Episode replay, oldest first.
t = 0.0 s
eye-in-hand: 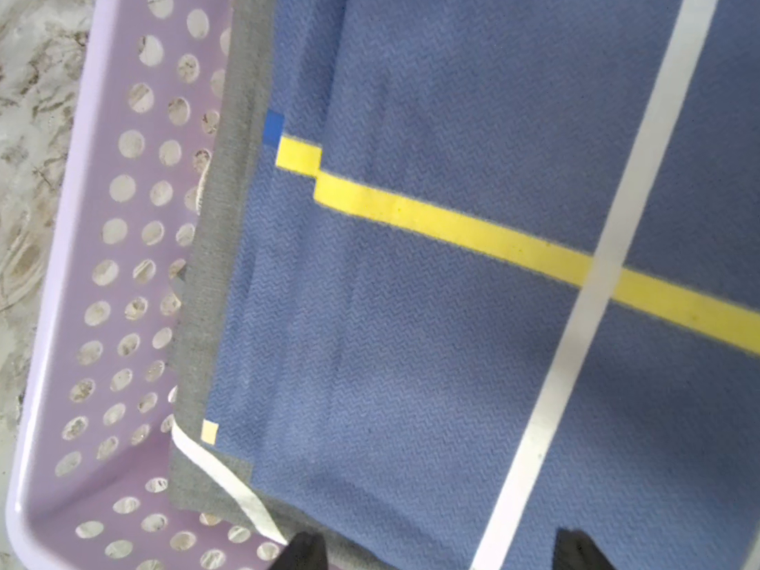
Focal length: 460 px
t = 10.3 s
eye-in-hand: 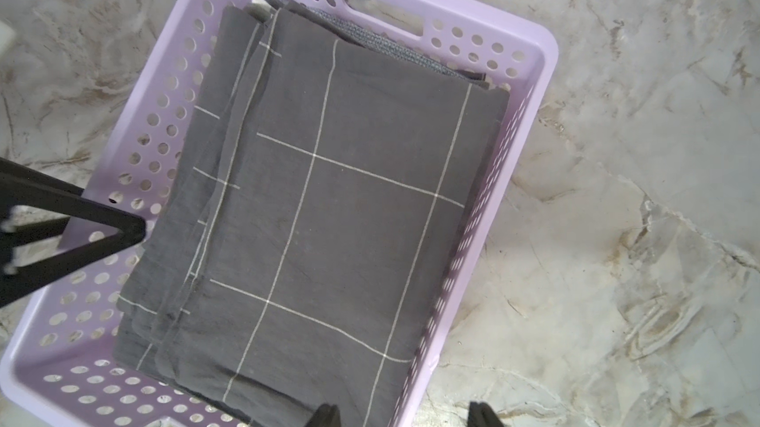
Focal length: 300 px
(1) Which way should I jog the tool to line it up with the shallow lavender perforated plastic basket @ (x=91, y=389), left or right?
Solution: left
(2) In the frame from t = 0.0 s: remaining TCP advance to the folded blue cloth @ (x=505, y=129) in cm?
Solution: 7 cm
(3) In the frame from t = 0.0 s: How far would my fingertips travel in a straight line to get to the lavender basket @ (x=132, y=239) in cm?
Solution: 15 cm
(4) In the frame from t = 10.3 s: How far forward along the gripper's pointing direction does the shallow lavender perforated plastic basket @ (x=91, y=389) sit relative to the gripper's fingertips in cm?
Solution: 7 cm
